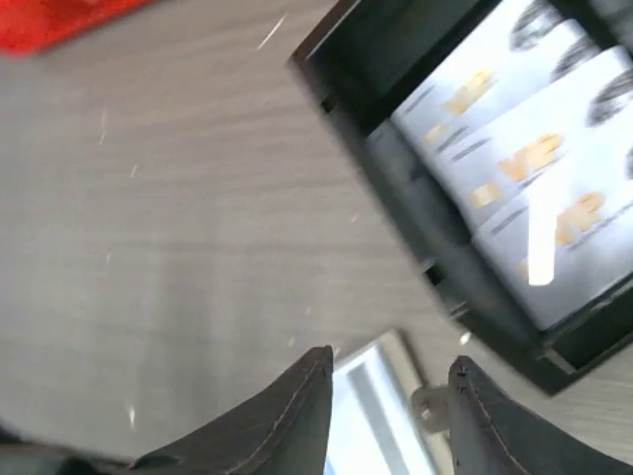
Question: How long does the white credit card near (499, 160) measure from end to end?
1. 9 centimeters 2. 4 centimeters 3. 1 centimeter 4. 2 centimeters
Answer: 1. 9 centimeters

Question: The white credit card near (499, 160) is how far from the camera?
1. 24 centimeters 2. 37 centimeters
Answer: 1. 24 centimeters

